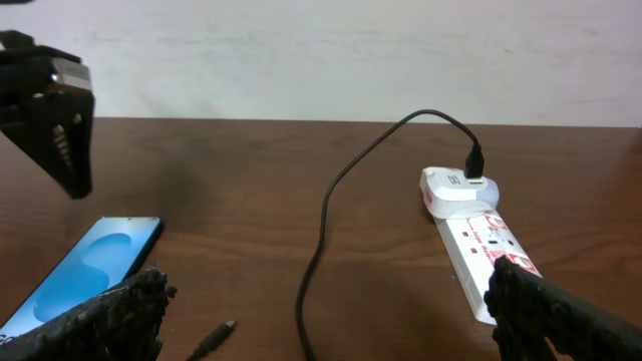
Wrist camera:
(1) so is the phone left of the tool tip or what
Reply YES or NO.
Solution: YES
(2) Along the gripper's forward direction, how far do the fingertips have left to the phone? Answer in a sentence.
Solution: Along the gripper's pointing direction, the phone lies ahead of the fingertips by 7.0 inches.
